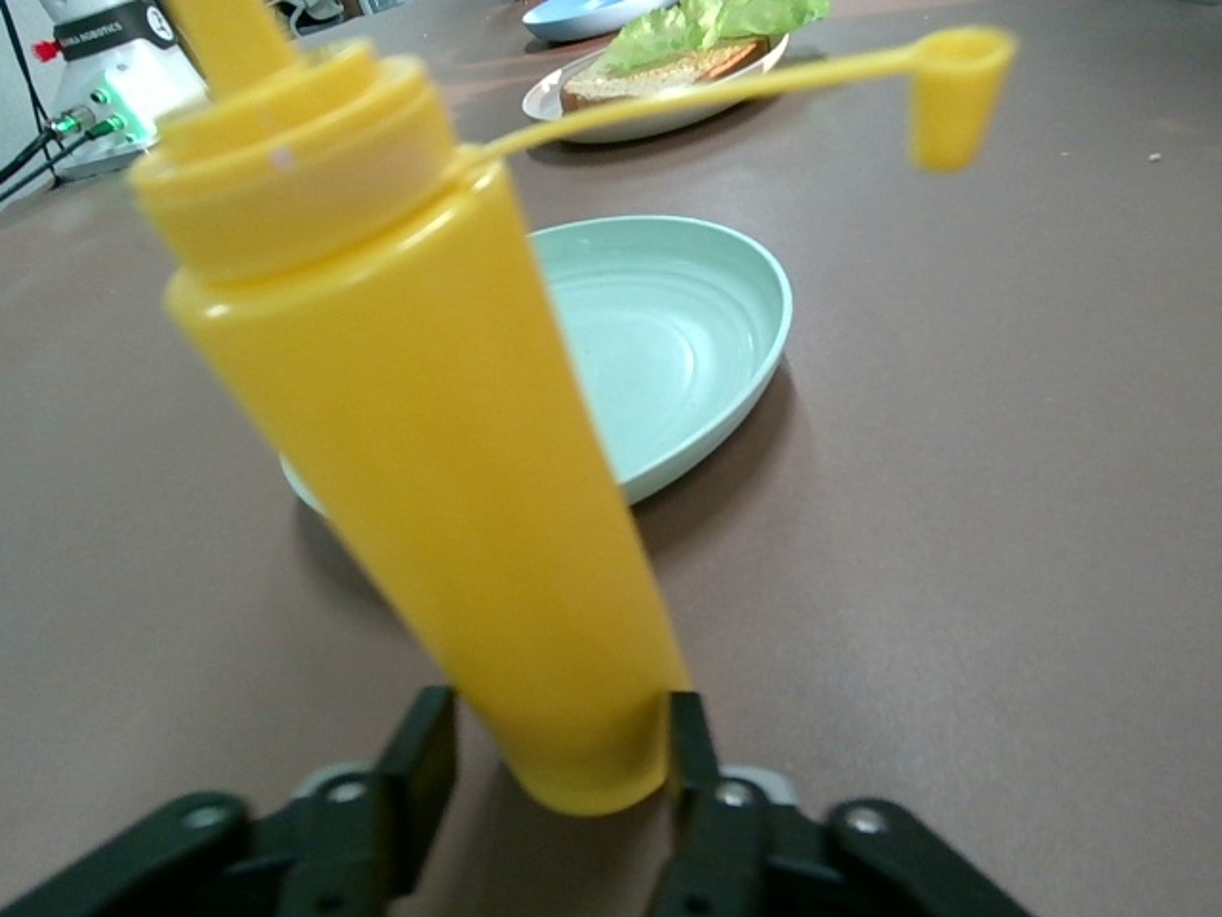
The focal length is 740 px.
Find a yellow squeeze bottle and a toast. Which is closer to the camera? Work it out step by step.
Yellow squeeze bottle: at (358, 287), depth ≈ 8.7 cm
Toast: at (592, 86), depth ≈ 55.2 cm
Compare the depths: 8.7 < 55.2
Closer: yellow squeeze bottle
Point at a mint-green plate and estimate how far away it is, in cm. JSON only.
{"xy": [673, 304], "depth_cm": 31.1}
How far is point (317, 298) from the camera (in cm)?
8.6
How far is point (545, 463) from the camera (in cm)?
11.2
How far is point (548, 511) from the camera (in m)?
0.116
